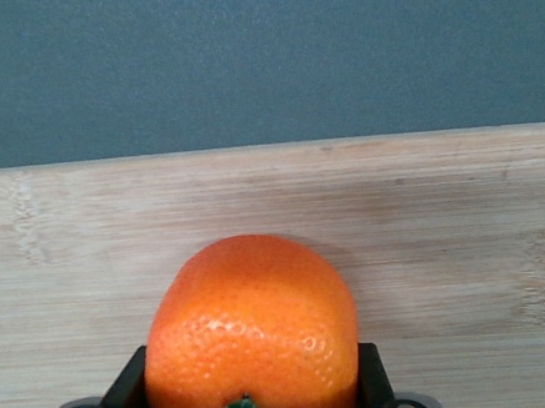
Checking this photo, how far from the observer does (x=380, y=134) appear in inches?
6.84

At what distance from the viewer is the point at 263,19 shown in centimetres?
16.9

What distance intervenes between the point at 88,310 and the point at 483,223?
14.7 cm

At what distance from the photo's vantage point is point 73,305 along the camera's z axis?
184mm

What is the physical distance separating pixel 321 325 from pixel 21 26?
14.8 centimetres

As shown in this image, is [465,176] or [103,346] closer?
[465,176]

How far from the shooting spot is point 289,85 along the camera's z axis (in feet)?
0.567

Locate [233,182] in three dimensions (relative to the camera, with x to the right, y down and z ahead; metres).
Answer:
(-0.014, -0.007, 0.169)

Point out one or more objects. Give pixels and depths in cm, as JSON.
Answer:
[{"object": "board", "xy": [485, 262], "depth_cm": 16.8}, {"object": "orange", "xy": [255, 312], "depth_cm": 12.9}]

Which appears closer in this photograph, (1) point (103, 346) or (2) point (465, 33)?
(2) point (465, 33)

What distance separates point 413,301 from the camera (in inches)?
6.81

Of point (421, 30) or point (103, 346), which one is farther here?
point (103, 346)

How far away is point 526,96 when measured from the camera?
0.167 m

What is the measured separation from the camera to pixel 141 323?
0.603 ft

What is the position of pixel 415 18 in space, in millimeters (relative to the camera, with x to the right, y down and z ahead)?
(49, -64, 165)

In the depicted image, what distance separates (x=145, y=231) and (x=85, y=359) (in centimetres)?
5.9

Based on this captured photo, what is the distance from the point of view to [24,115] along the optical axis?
18.3 cm

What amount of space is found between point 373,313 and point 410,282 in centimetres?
1.8
